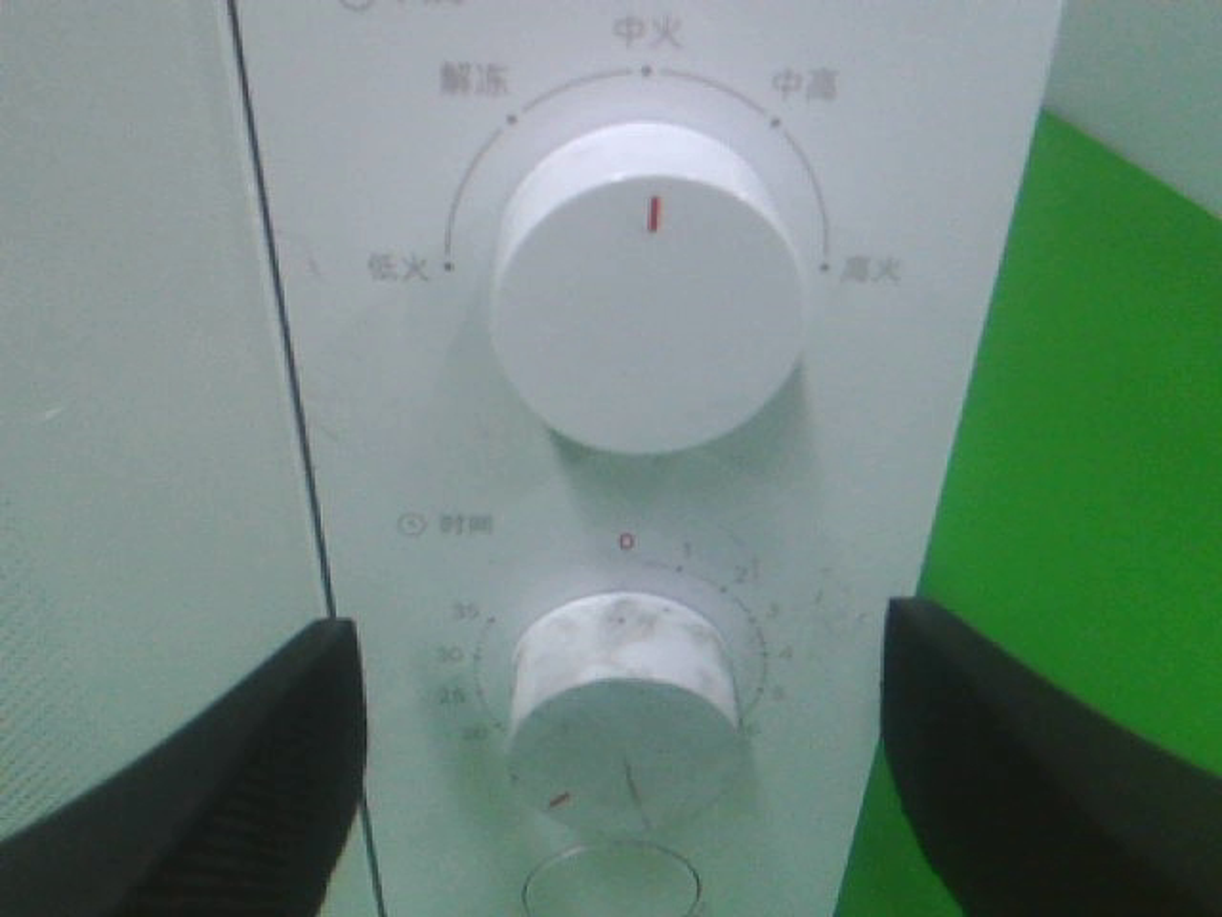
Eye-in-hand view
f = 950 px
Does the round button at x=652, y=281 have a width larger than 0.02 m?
Yes.
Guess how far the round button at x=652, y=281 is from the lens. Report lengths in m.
Around 0.106 m.
